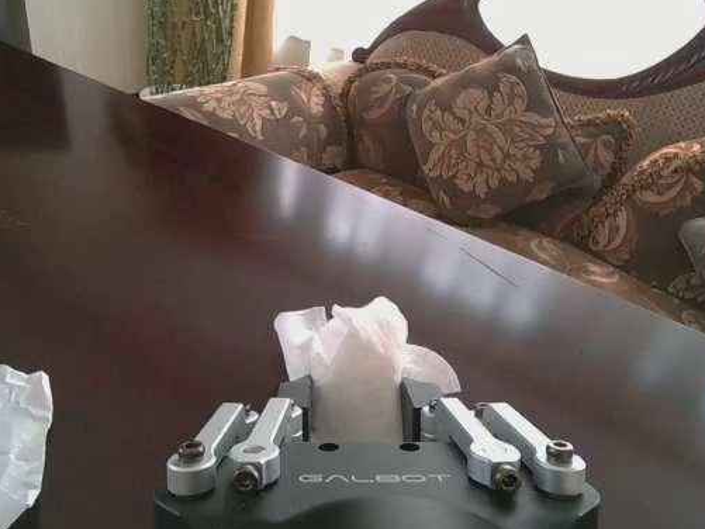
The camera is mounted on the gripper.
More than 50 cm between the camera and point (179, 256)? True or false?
false
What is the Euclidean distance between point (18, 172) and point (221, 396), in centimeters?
24.0
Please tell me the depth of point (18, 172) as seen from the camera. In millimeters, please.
352
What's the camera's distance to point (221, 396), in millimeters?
224
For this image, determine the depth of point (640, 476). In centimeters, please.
22.5
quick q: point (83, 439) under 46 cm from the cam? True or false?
true
